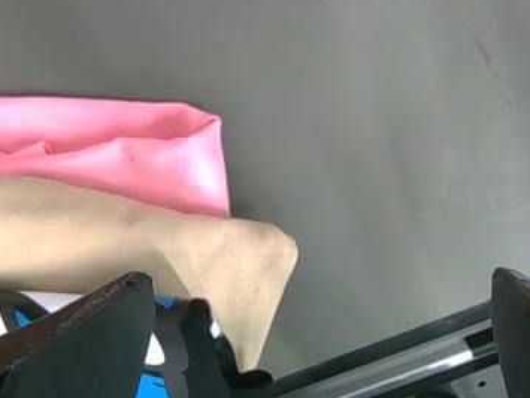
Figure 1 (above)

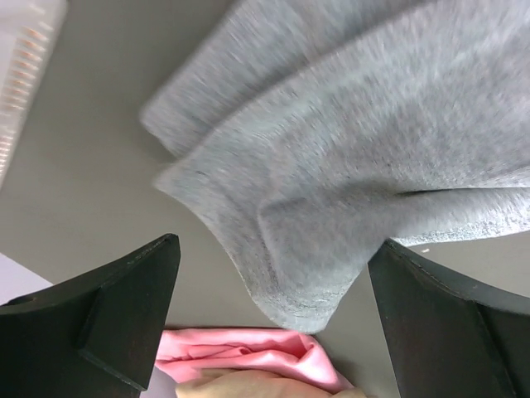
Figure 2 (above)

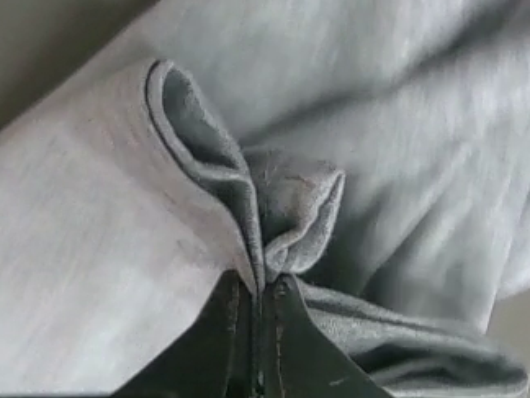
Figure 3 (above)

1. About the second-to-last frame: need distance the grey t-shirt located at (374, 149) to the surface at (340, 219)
~3.6 cm
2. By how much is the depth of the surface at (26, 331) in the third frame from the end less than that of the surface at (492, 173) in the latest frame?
6.6 cm
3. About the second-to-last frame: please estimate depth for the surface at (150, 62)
~14.7 cm
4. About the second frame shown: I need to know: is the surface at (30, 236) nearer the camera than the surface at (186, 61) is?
no
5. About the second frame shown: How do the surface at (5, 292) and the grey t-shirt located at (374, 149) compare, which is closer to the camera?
the grey t-shirt located at (374, 149)
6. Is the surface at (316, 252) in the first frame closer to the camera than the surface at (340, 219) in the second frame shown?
no
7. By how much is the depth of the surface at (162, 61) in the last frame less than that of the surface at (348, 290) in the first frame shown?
21.2 cm
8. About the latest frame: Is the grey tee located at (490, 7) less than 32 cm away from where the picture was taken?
yes
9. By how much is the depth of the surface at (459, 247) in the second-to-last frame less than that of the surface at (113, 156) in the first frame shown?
9.6 cm
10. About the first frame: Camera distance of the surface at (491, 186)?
~31.9 cm
